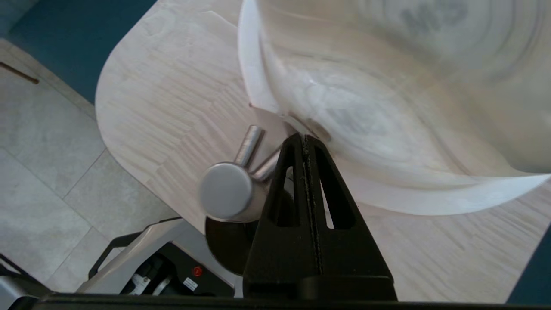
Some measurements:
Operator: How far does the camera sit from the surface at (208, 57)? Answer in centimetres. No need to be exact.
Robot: 43 centimetres
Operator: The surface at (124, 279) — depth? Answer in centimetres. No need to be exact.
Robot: 89 centimetres
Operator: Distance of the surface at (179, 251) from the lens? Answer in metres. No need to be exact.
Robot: 0.90 metres
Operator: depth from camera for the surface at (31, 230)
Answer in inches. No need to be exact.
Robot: 49 inches
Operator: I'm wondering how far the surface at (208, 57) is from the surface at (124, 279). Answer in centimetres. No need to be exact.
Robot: 82 centimetres
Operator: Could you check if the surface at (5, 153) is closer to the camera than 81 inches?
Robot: yep
